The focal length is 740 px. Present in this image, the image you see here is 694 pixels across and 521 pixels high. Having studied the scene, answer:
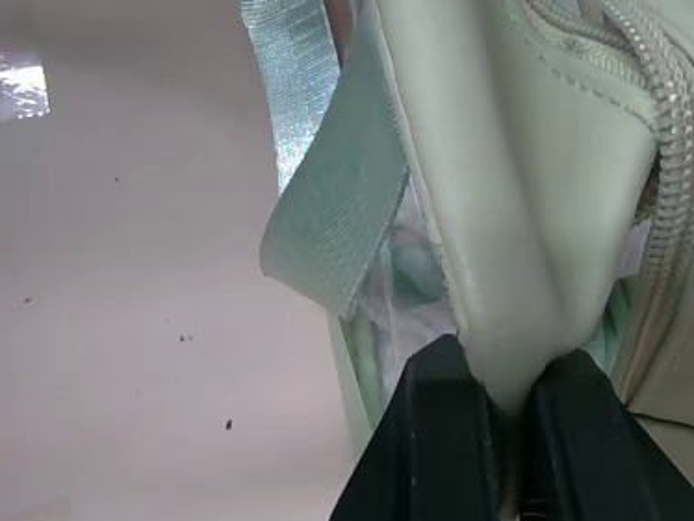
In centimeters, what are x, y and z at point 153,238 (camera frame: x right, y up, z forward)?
(-6.1, 0.7, 24.2)

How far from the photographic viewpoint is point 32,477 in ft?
0.700

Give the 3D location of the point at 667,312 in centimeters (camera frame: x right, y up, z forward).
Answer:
(4.1, -0.7, 8.9)

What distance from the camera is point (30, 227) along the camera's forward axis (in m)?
0.245

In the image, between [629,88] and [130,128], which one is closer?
[629,88]

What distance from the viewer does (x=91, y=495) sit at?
21.0cm

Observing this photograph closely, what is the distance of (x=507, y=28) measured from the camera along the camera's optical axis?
0.091m

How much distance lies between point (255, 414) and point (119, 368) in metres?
0.044

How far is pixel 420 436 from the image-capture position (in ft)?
0.225

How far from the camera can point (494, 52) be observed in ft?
0.276

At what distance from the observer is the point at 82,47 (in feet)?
0.898

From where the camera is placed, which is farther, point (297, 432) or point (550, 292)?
point (297, 432)

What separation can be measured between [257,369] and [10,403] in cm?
7.2

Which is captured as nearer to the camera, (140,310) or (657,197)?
(657,197)

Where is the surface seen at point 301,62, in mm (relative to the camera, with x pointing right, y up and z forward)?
(-11, 51, 192)

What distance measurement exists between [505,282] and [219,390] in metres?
0.161

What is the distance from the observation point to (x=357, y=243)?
4.86 inches

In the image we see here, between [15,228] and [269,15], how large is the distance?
11.2 cm

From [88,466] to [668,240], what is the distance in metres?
0.183

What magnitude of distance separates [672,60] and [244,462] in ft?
0.549

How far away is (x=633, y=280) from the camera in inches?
3.42
